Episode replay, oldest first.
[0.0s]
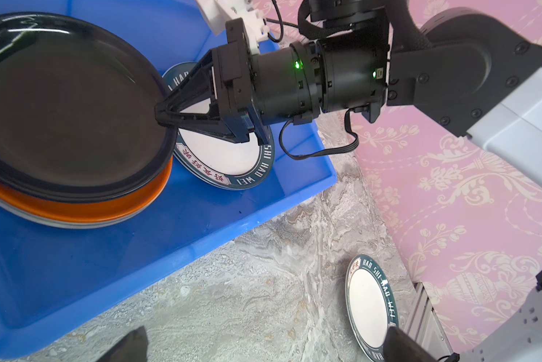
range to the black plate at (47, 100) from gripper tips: 9.3 inches
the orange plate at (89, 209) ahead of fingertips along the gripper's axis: 4.4 inches
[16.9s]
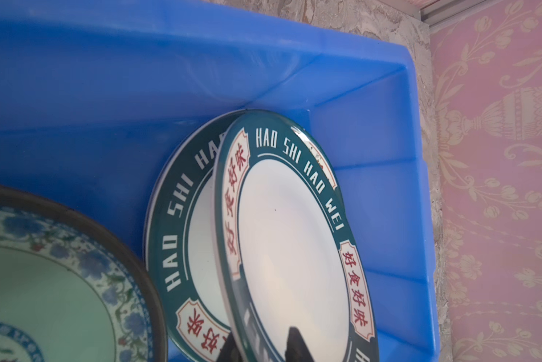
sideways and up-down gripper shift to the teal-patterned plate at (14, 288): 3.9 inches to the left and 0.6 inches up
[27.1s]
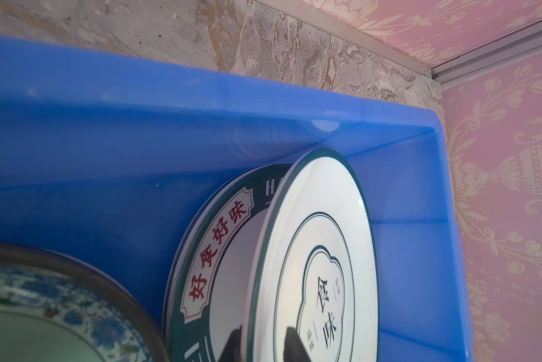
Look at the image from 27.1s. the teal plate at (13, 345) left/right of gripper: Left
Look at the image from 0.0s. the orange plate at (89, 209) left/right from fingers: 5.4 inches to the left
